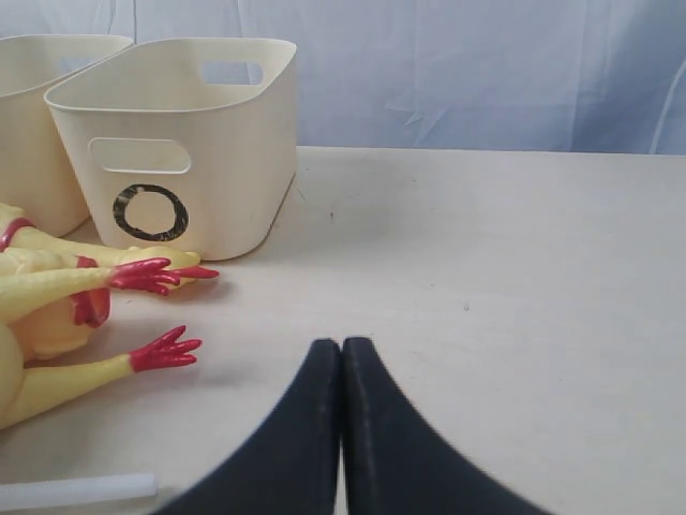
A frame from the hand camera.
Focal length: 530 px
How far left/right must the TCP travel to sit in line with the white tube located at (70, 493)? Answer: left 14.0 centimetres
Relative to the hand, does the chicken located at (54, 292) fall on the left or right? Answer: left
vertical distance from gripper axis to the white tube located at (70, 493) (tool frame)? Answer: down 15.3 centimetres
